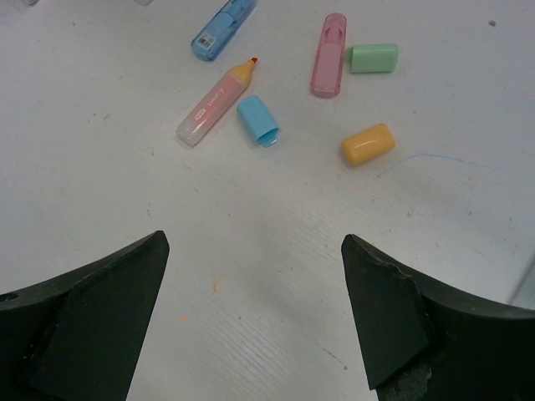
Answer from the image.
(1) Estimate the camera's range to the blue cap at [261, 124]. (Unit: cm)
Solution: approx. 28.3 cm
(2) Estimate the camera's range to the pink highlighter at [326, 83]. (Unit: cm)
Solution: approx. 29.0 cm
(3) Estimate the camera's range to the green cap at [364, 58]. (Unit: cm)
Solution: approx. 28.5 cm
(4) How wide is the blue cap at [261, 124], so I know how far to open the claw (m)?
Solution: approx. 0.025 m
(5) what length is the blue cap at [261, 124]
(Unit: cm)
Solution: approx. 4.6 cm
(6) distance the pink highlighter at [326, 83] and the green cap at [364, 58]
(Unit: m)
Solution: approx. 0.039 m
